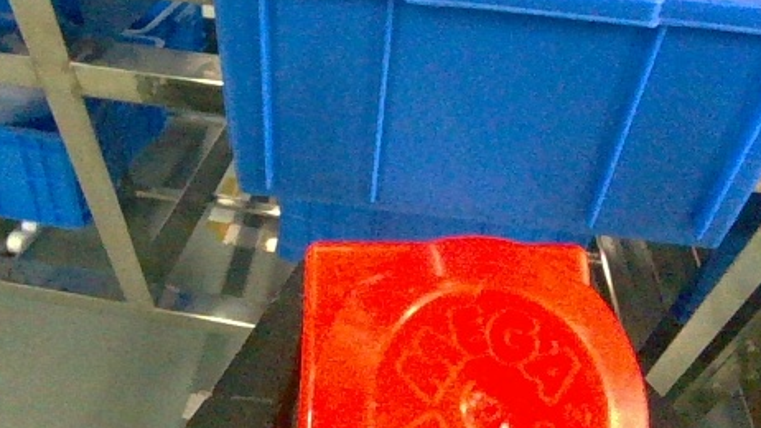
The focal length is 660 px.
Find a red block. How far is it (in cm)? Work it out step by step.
Pixel: (468, 382)
Endpoints: (302, 376), (641, 376)
Span in pixels = 641 - 302 = 339 px
Physical span: about 3.3 cm
Distance = focal length * physical span / span in pixels = 660 * 3.3 / 339 = 6.4 cm
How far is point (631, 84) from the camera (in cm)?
34.6
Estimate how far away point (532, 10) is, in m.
0.317
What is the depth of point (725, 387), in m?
0.853
